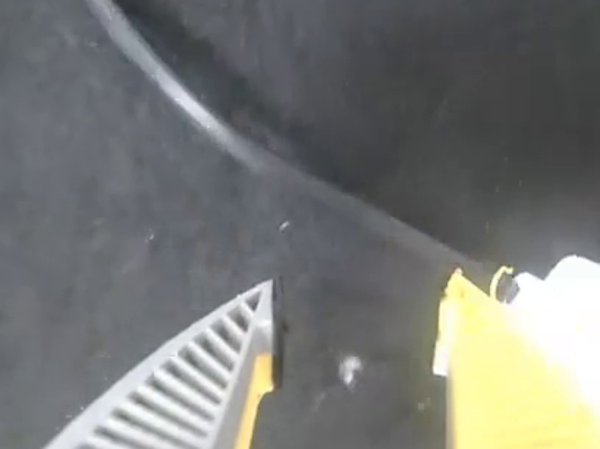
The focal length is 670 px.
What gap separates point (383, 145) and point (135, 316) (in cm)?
7.2

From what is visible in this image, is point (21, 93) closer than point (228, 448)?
No

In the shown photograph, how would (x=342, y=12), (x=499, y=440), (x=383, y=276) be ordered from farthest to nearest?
1. (x=383, y=276)
2. (x=342, y=12)
3. (x=499, y=440)

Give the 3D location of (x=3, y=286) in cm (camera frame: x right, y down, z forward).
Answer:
(-6.8, 1.4, 16.0)

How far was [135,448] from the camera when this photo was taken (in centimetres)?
8.9

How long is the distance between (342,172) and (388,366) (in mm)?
53

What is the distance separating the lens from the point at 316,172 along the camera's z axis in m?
0.144

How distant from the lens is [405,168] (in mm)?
143

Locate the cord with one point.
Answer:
(144, 68)

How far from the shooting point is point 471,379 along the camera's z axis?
0.339ft

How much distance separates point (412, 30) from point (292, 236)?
0.172 feet

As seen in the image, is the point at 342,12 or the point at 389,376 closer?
the point at 342,12

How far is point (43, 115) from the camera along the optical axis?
0.141 m

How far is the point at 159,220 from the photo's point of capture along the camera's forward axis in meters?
0.151

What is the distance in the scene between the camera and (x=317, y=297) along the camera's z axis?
15.8 cm

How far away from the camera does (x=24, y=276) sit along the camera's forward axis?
159mm

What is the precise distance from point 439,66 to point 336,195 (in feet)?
0.116

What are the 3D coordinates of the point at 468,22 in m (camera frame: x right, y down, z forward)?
(0.033, -0.040, 0.129)
